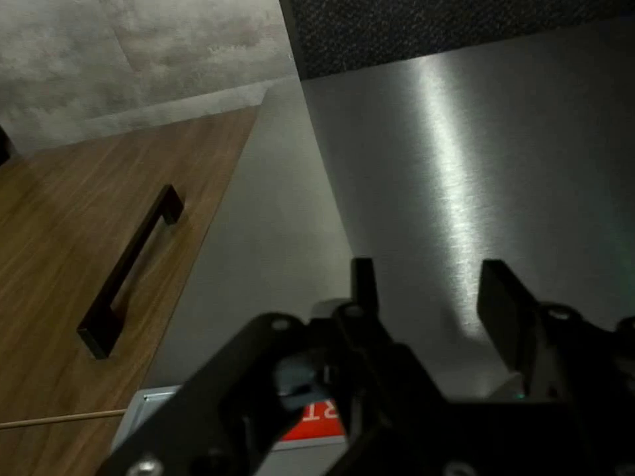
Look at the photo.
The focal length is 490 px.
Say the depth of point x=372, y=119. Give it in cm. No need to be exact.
roughly 60 cm
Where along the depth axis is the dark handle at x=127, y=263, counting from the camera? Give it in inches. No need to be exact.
roughly 18 in
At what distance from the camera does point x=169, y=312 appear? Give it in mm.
roughly 426 mm
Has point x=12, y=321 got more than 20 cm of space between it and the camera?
yes
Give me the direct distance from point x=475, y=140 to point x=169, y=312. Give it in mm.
roughly 344 mm
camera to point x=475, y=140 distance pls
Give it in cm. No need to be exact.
roughly 50 cm
